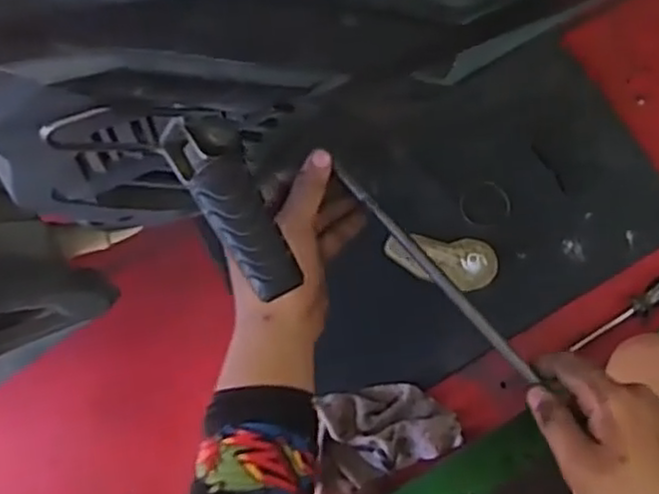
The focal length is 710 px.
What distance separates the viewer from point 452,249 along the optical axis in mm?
764

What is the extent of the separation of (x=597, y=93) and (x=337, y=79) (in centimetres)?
45.9

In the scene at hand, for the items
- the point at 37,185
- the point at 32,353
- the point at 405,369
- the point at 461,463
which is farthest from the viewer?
the point at 461,463

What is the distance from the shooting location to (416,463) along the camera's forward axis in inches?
27.67

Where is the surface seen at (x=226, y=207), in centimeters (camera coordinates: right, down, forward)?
(-5.3, -2.1, 39.3)

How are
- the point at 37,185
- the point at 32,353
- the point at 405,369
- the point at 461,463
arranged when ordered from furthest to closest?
the point at 461,463 → the point at 405,369 → the point at 32,353 → the point at 37,185

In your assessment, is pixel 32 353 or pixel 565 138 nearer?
pixel 32 353

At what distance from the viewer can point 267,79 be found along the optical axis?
40.0 cm

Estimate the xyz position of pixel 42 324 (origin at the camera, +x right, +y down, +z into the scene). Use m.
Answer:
(-0.191, 0.053, 0.517)

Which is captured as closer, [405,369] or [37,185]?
[37,185]

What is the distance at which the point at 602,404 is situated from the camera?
1.357 feet

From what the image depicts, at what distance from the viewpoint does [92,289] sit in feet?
1.793

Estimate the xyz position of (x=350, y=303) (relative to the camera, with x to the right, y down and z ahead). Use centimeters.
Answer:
(2.3, 5.8, 73.2)

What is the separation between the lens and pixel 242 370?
0.451 metres

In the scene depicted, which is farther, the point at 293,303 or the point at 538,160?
the point at 538,160

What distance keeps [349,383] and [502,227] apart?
0.235m

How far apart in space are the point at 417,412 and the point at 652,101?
44.6 cm

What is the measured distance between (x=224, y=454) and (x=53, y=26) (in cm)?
23.5

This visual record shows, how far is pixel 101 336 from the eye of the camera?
765mm

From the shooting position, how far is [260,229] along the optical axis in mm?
389

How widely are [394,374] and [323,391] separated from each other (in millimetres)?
74

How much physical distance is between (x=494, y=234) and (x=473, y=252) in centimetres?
3.3

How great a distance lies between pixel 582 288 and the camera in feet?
2.378
